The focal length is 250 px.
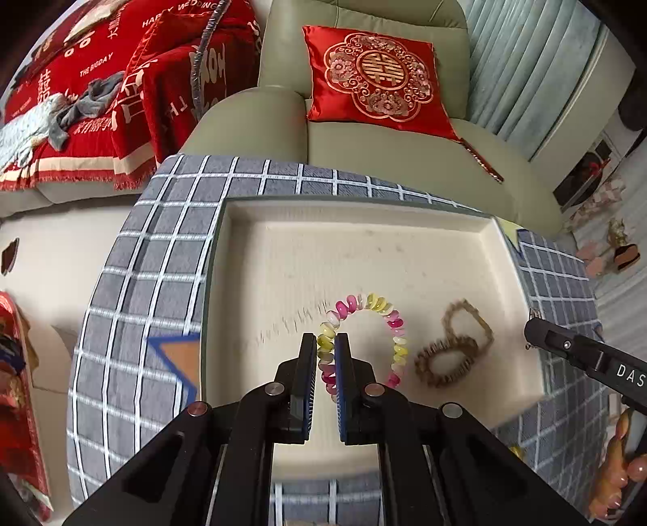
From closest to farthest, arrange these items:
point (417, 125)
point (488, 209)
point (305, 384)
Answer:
point (305, 384) → point (488, 209) → point (417, 125)

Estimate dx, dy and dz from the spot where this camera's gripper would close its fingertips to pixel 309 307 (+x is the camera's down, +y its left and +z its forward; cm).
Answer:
(-1.1, 1.3, 6.2)

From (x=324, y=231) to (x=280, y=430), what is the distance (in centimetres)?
18.5

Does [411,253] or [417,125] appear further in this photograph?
[417,125]

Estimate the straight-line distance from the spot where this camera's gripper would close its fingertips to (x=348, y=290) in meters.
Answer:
0.079

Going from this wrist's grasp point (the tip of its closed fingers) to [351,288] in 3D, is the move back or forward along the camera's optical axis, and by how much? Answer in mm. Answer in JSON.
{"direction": "forward", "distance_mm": 75}

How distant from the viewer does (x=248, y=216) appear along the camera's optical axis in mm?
212

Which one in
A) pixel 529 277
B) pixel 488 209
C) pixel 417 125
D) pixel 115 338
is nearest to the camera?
pixel 115 338

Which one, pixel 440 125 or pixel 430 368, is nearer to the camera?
pixel 430 368

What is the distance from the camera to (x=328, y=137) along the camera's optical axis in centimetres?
49.2

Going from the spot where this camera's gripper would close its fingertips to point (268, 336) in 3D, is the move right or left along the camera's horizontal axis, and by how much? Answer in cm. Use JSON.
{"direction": "left", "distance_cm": 4.2}

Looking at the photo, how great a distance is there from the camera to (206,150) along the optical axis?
335 millimetres

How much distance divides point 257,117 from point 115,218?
0.887 meters

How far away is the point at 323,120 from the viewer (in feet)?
1.715

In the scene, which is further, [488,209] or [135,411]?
[488,209]

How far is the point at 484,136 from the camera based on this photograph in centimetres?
61.6

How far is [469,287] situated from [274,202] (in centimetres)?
20.5

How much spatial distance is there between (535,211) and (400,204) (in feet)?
1.708

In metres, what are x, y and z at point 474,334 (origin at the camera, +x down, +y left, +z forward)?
(0.054, -0.138, 0.200)

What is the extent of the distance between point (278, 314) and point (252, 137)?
0.342m

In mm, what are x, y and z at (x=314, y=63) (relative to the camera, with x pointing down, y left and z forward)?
(-578, 32, 494)

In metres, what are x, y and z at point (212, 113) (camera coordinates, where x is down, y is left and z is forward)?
(-0.338, 0.237, 0.395)

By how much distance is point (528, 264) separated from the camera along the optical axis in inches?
10.45

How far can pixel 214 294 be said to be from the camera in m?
0.165

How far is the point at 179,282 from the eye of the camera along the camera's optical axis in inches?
7.43

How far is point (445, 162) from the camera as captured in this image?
1.584 ft

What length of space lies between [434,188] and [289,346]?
41.6 cm
